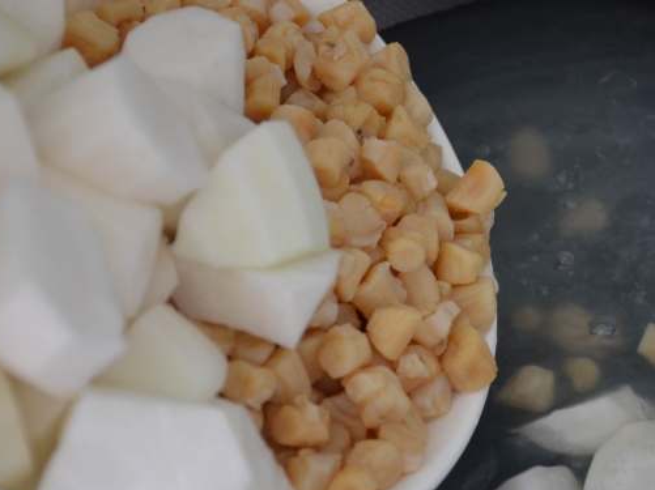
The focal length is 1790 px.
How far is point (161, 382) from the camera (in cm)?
34.2
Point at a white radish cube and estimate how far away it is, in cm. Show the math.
Location: (149, 471)
Opposite edges: (52, 455), (251, 484)
Size in the image = sqrt((251 - 52)**2 + (484 - 455)**2) = 201 px
Actual size ~ 3.7 cm
Depth = focal length * actual size / size in the image = 1790 * 3.7 / 201 = 33.0 cm
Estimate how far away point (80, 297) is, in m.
0.32
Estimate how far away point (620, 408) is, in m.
0.46
